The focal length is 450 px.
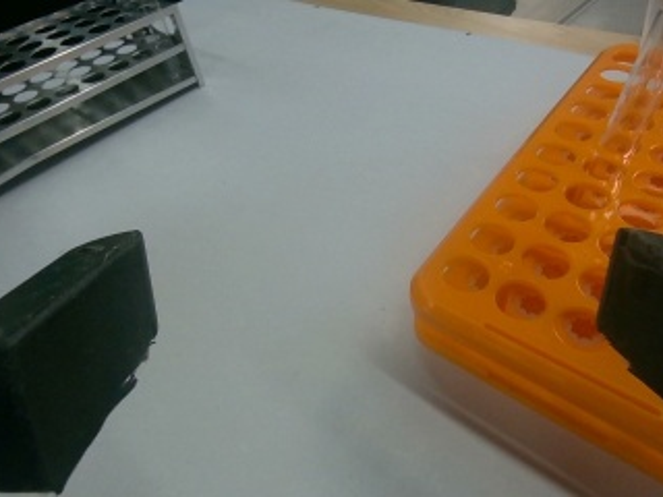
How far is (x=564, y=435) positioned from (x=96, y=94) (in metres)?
0.392

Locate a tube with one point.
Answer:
(651,71)

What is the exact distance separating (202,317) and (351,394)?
0.091m

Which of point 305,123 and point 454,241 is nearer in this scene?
point 454,241

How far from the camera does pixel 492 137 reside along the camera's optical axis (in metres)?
0.313

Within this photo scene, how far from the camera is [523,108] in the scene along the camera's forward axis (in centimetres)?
33.1

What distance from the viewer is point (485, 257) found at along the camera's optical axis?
177 mm

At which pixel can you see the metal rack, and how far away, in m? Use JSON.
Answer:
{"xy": [30, 94], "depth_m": 0.356}

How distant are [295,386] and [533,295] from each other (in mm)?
110

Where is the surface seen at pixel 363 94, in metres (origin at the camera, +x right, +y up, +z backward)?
(0.027, 0.130, -0.377)

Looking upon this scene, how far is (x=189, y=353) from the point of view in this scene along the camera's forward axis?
0.226m

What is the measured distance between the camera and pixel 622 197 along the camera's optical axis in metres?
0.190

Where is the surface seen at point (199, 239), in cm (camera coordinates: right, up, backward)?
(-8.1, 0.6, -28.2)

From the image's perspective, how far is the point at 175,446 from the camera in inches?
7.63

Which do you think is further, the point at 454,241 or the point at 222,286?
the point at 222,286

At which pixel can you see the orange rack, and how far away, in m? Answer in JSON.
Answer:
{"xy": [628, 208], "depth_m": 0.188}

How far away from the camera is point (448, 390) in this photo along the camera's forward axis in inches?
7.62

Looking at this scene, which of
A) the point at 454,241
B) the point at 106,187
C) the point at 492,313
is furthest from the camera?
the point at 106,187

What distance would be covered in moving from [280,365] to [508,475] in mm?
106

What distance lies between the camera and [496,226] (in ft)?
0.622
